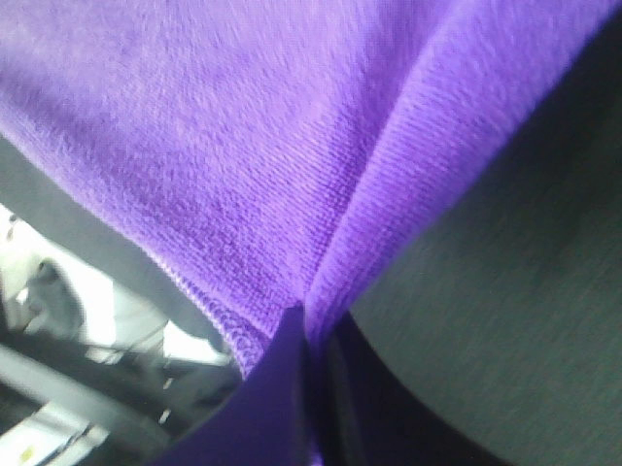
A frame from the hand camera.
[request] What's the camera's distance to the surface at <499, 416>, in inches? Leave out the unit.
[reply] 8.2
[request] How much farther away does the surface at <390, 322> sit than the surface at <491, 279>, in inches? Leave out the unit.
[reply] 1.4
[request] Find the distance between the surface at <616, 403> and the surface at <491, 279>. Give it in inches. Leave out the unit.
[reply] 2.4
